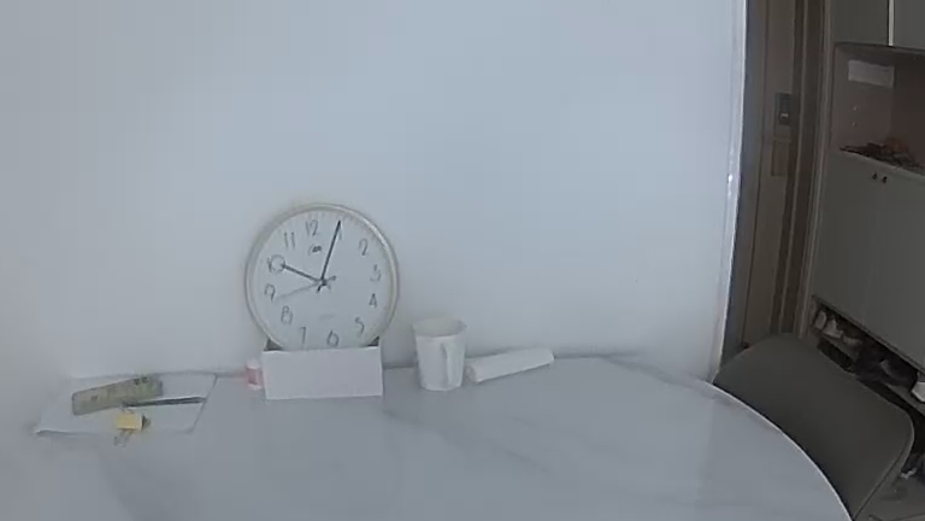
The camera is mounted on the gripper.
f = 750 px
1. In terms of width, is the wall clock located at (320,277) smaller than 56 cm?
Yes
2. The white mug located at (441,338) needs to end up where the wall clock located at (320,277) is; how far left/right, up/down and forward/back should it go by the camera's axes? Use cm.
Left: 19.5 cm, up: 9.9 cm, forward: 3.4 cm
